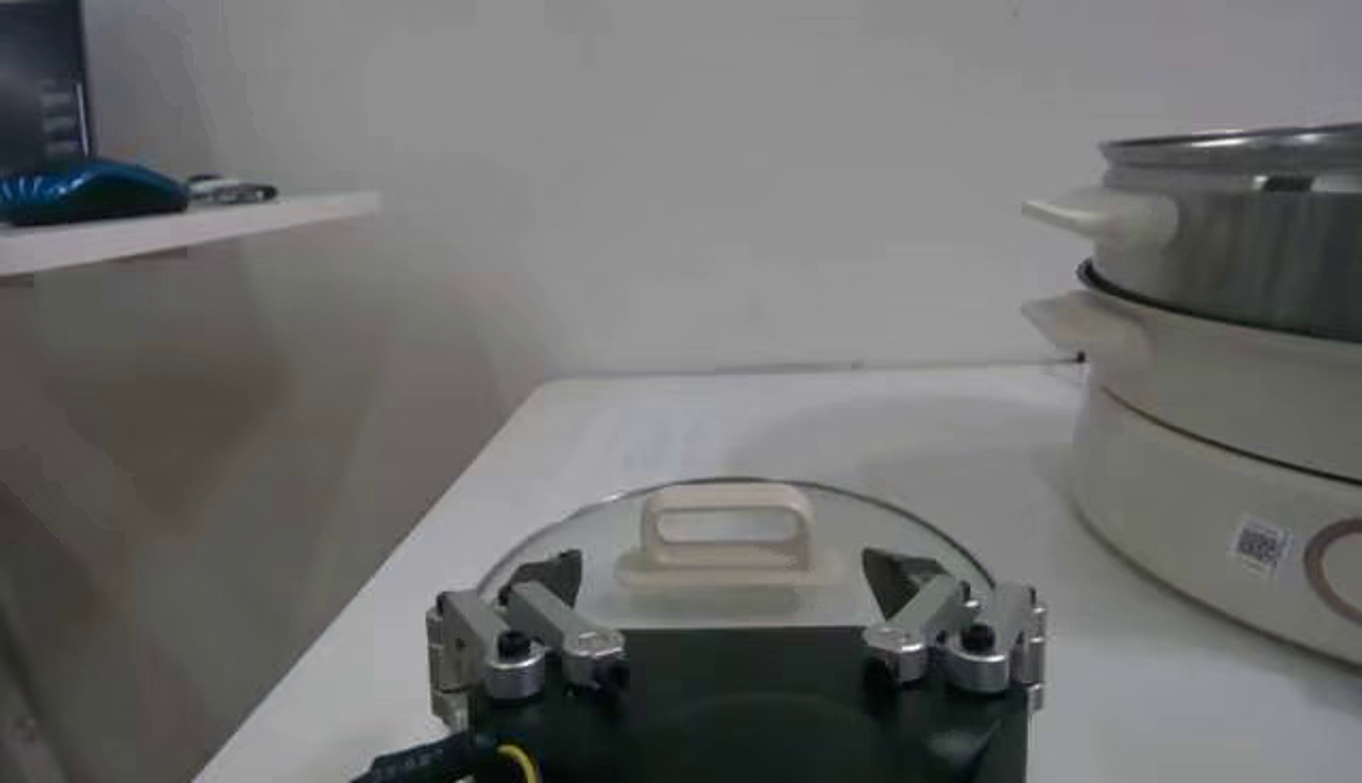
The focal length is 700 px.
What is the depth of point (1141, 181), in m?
0.34
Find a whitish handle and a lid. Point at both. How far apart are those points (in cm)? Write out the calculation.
Whitish handle: at (684, 501), depth ≈ 36.3 cm
Lid: at (711, 554), depth ≈ 37.0 cm
Offset in the image plane ≈ 3.3 cm
Depth offset = 37.0 − 36.3 = 0.7 cm
Total distance = √(offset in the image plane² + depth offset²) = √(3.3² + 0.7²) = 3.4 cm
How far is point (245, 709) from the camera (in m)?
1.05
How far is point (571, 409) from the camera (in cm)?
70.0
